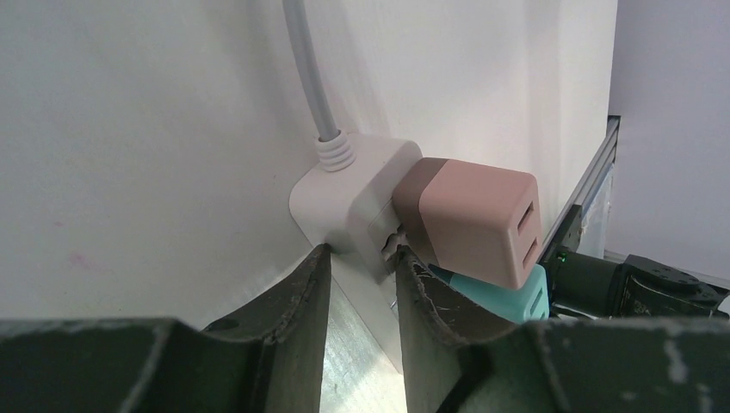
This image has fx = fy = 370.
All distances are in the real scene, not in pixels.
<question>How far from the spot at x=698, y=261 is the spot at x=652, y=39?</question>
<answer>15.5 inches</answer>
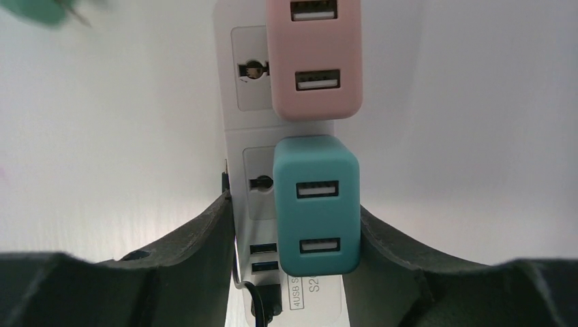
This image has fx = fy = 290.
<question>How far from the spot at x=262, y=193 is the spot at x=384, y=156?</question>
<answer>3.1 inches</answer>
